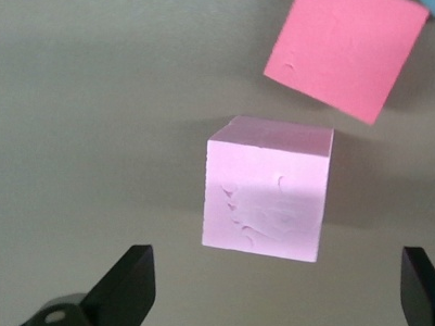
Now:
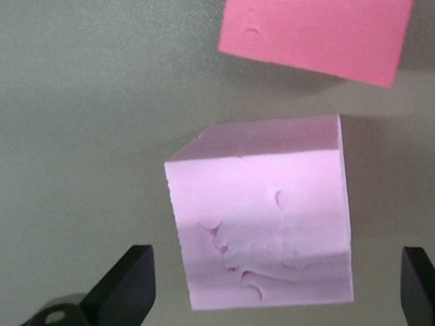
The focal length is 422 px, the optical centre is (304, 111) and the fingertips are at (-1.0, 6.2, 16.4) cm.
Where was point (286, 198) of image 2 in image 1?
[285, 182]
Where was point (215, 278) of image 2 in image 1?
[223, 226]
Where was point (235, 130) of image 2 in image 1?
[257, 125]
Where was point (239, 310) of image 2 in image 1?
[234, 251]
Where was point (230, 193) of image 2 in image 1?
[248, 171]
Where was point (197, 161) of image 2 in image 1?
[230, 143]
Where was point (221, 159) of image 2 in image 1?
[247, 146]
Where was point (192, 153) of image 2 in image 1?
[226, 136]
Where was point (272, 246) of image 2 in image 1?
[268, 212]
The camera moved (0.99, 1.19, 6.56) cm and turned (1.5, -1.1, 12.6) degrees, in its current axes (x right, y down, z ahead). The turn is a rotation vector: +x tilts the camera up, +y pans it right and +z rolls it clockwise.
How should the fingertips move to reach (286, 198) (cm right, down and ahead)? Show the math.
Same point in image 1: (285, 182)
Lens distortion: small
Without the rotation = (285, 182) rotated by (-1.5, 1.1, -12.6) degrees = (310, 195)
Parallax in x = 310 - 286 = 24 px
Pixels from centre = 310 - 304 = 6 px
Depth = (focal length × move right - pixels from centre × move ahead) / parallax = (422 × 0.99 - 6 × 6.56) / 24 = (417.78 - 39.36) / 24 = 378.42 / 24 = 15.8 cm
Right of the camera = (x - centre x) × depth / focal length = (286 - 304) × 15.8 / 422 = -0.7 cm
Down from the camera = (y - centre y) × depth / focal length = (198 - 111) × 15.8 / 422 = 3.3 cm
Offset = (right, down, depth) - fingertips = (-0.7, 3.3, 15.8) - (-1.0, 6.2, 16.4) = (0.3, -2.9, -0.6) cm
If I closed now, would that point be between the fingertips? no
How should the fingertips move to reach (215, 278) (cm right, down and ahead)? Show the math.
Same point in image 1: (223, 226)
Lens distortion: small
Without the rotation = (223, 226) rotated by (-1.5, 1.1, -12.6) degrees = (259, 252)
Parallax in x = 259 - 215 = 44 px
Pixels from centre = 259 - 304 = -45 px
Depth = (focal length × move right - pixels from centre × move ahead) / parallax = (422 × 0.99 - (-45) × 6.56) / 44 = (417.78 - (-295.2)) / 44 = 712.98 / 44 = 16.2 cm
Right of the camera = (x - centre x) × depth / focal length = (215 - 304) × 16.2 / 422 = -3.4 cm
Down from the camera = (y - centre y) × depth / focal length = (278 - 111) × 16.2 / 422 = 6.4 cm
Offset = (right, down, depth) - fingertips = (-3.4, 6.4, 16.2) - (-1.0, 6.2, 16.4) = (-2.4, 0.2, -0.2) cm
If I closed now, would that point be between the fingertips? maybe
